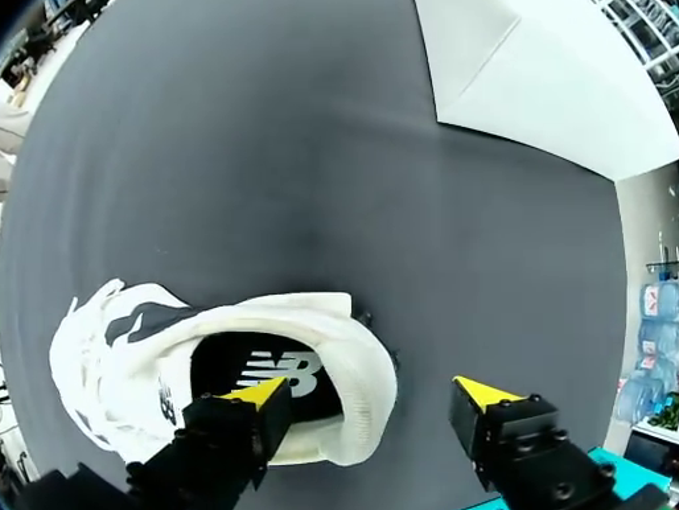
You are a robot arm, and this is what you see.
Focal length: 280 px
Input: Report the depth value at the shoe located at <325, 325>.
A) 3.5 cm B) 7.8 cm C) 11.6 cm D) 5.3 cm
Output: C)
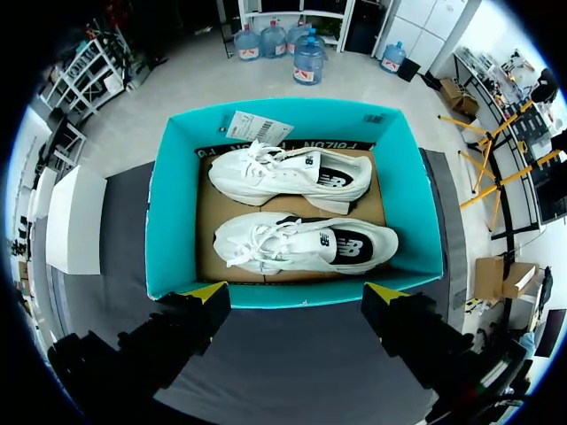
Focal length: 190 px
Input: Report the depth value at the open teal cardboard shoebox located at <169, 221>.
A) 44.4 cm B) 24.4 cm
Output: B)
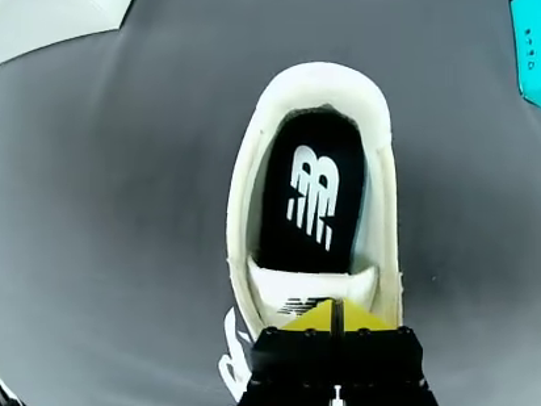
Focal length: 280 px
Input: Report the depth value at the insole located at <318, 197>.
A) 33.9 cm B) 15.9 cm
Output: B)
